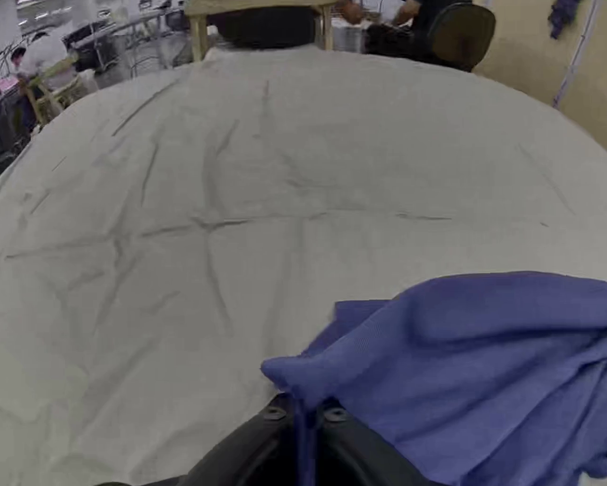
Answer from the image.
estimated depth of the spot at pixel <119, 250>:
7.5 in.
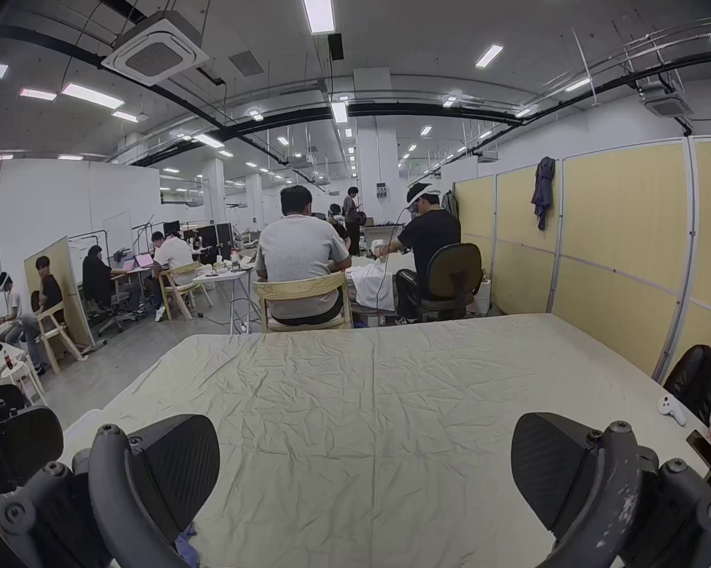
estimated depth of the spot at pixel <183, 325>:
108.3 in.
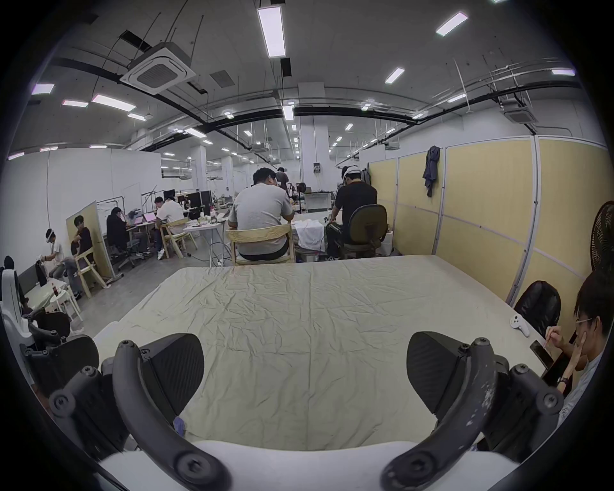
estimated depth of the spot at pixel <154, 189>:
176.3 in.
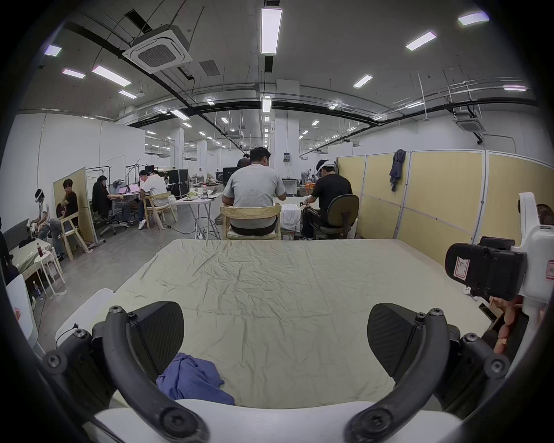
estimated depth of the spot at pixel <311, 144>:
298.5 in.
